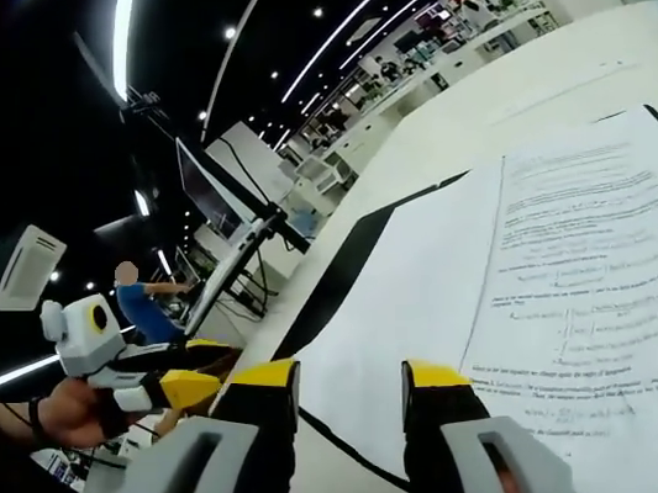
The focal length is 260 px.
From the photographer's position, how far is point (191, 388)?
5.78 inches

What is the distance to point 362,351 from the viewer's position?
0.210 metres

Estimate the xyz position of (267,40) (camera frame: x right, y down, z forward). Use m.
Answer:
(-1.049, -3.307, 3.131)

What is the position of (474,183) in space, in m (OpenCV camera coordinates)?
(0.157, -0.070, 0.246)

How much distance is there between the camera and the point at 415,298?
0.204 metres

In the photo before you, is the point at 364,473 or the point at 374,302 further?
the point at 374,302

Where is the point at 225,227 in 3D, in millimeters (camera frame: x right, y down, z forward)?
(-271, -50, 645)

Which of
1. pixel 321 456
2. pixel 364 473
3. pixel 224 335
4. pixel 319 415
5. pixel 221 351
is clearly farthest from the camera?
pixel 224 335

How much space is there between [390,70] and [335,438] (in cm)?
607.4

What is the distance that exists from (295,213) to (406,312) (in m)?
4.101

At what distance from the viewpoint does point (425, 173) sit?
1.281 ft

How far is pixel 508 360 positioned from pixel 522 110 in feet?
1.180

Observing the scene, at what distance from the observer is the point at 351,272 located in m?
0.347

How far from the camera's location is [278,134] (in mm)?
5354

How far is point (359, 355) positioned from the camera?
208 mm

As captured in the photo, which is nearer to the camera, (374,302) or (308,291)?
(374,302)

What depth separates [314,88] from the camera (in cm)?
507.7

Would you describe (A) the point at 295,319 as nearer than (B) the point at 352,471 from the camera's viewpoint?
No

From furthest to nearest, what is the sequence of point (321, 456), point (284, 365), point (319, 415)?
point (319, 415) → point (321, 456) → point (284, 365)

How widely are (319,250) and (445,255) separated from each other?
0.351m

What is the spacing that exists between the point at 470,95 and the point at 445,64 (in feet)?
5.617

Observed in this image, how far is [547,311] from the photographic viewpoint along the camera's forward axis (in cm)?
10.0

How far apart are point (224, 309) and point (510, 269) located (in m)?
1.638
